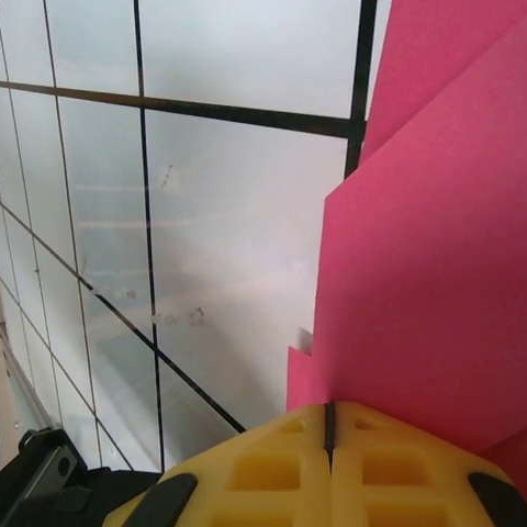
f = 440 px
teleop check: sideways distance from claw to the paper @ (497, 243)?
Roughly 2.4 cm to the right.
